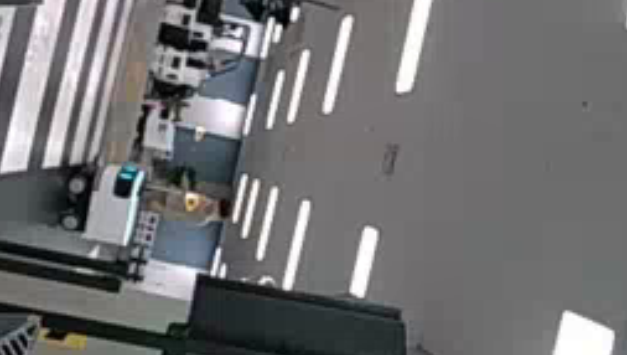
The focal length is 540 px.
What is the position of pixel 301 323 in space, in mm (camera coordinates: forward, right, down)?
(1713, -44, 459)

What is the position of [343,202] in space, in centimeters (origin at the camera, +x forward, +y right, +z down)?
(508.4, 25.8, 22.6)

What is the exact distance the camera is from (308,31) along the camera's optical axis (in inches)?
294.59

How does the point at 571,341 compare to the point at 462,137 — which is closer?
the point at 571,341

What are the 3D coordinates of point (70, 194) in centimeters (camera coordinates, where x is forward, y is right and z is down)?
(460.6, -219.2, 16.0)

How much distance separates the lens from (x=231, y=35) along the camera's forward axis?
28.103ft

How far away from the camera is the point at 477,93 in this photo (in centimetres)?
332.9

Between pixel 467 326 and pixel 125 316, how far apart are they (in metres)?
1.736

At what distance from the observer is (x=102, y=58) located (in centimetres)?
462.9

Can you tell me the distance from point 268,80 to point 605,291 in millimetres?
7007

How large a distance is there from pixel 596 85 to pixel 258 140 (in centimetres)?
646.8

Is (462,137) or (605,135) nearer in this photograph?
(605,135)

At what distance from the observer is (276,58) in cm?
858.3

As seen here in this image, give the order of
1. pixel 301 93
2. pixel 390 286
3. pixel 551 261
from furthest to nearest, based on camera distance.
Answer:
pixel 301 93, pixel 390 286, pixel 551 261

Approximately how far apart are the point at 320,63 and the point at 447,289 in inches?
164.34

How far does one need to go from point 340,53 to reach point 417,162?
2692mm

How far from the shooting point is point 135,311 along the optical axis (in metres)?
2.346

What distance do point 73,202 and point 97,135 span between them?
2.654 ft

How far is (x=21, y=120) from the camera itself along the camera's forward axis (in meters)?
2.858

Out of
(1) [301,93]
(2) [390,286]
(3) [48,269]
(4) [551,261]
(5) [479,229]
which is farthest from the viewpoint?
(1) [301,93]

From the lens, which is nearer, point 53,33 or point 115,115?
point 53,33

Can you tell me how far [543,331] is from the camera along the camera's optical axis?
2418 mm

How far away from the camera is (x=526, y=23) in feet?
9.819
